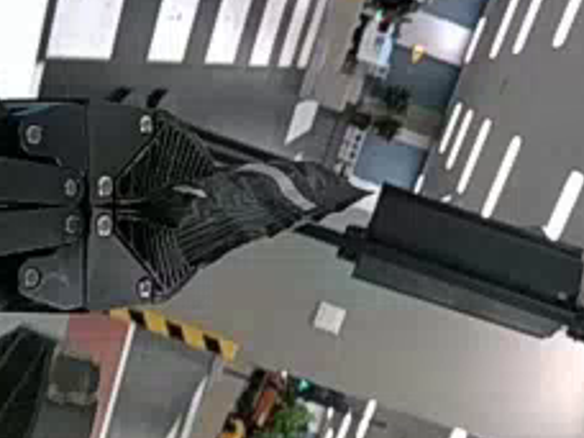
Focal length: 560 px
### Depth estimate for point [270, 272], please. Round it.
2.5 m

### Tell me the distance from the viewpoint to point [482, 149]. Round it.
7.7 m

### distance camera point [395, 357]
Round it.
2.5 m

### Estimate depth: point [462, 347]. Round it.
2.4 m

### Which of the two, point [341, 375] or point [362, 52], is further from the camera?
point [362, 52]

